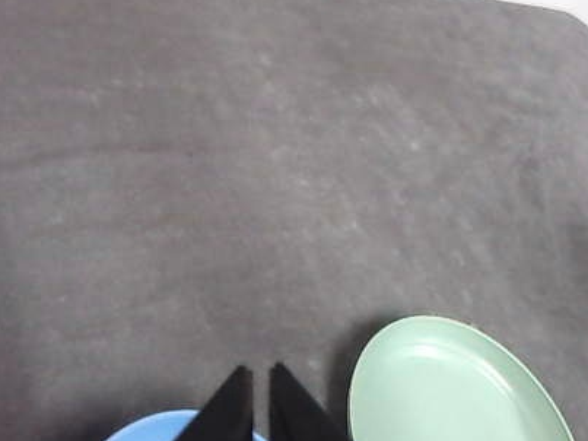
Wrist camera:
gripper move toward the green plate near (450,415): right by 139 mm, down by 234 mm and forward by 308 mm
